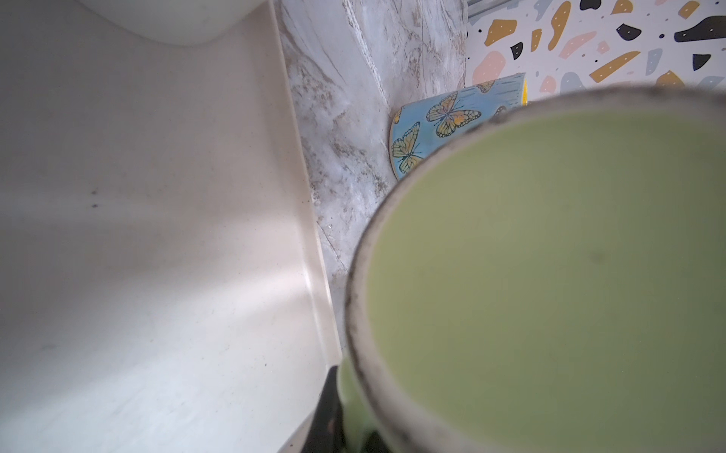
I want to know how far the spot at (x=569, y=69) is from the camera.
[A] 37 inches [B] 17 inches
B

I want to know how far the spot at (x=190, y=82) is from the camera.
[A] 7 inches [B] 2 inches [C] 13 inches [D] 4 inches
D

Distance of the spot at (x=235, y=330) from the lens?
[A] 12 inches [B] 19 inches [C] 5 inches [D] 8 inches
C

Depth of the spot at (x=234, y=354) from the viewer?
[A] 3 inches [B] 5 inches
B

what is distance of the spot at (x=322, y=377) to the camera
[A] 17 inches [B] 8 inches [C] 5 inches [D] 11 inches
B

